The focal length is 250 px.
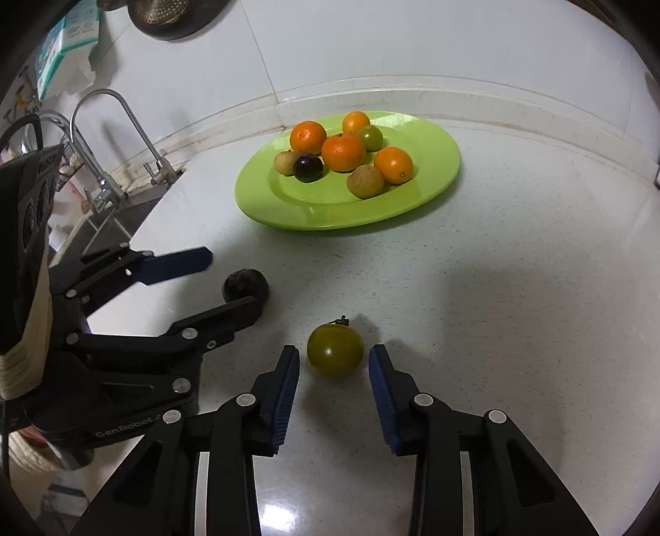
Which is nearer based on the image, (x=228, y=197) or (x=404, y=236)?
(x=404, y=236)

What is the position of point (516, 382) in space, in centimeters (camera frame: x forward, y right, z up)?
(10.0, 9.5, -5.1)

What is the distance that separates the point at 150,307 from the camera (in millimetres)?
189

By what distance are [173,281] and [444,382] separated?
0.226 metres

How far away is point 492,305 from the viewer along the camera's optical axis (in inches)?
4.99

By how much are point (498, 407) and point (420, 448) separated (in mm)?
65

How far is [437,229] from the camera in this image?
0.166 meters

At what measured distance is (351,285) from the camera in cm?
15.6

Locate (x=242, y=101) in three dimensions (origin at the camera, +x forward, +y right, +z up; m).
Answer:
(0.315, -0.148, 0.295)

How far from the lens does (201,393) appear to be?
0.135 meters

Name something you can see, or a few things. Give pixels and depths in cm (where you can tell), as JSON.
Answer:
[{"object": "tap", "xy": [140, 130]}, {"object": "green plate", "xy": [437, 164], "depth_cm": 18.3}, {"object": "green tomato", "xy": [335, 354], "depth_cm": 11.1}, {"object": "dark pan", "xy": [177, 16]}, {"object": "dark round fruit", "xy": [246, 284], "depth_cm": 14.6}]

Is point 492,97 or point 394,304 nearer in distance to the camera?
point 394,304

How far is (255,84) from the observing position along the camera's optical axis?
0.942 feet

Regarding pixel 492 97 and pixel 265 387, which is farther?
pixel 492 97

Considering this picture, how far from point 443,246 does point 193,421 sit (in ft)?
0.541

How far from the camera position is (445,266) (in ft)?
0.487

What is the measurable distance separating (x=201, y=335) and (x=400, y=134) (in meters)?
0.263

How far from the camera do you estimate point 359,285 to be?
6.07 inches
